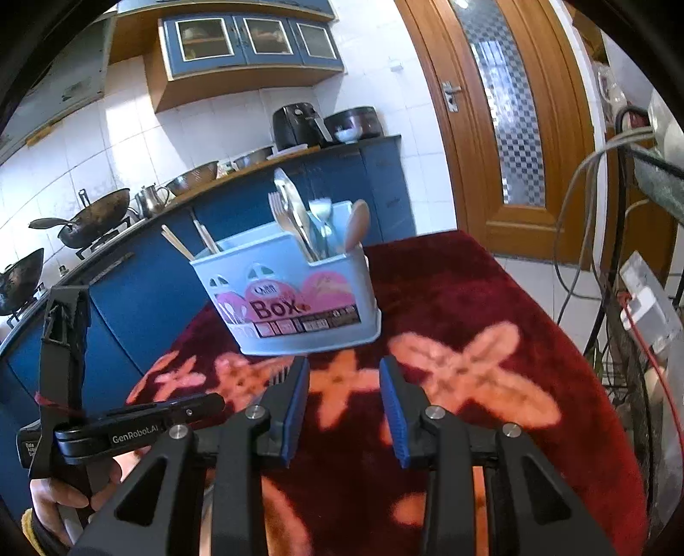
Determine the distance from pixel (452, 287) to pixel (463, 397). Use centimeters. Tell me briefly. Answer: Straight-line distance, pixel (452, 287) to pixel (463, 397): 17.8 centimeters.
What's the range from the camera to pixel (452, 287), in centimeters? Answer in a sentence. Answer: The z-distance from the camera to pixel (452, 287) is 32.7 centimeters.
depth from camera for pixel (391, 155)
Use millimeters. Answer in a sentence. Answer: The camera sees pixel (391, 155) at a depth of 1330 millimeters.
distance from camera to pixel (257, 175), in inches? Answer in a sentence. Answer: Along the camera's viewing axis, pixel (257, 175) is 30.3 inches out.
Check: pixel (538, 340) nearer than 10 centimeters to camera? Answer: No
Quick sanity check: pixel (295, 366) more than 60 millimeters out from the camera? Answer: Yes
